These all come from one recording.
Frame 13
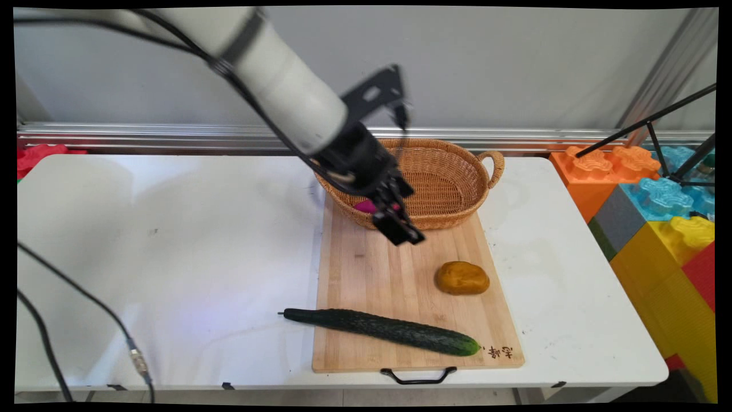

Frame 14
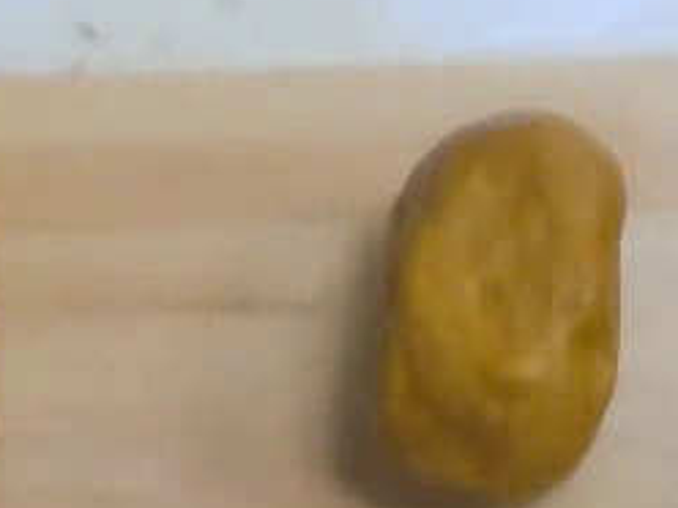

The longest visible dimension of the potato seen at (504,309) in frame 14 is 9.6 cm.
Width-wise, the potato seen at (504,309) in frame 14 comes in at 5.5 cm.
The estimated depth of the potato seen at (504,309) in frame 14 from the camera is 38.1 cm.
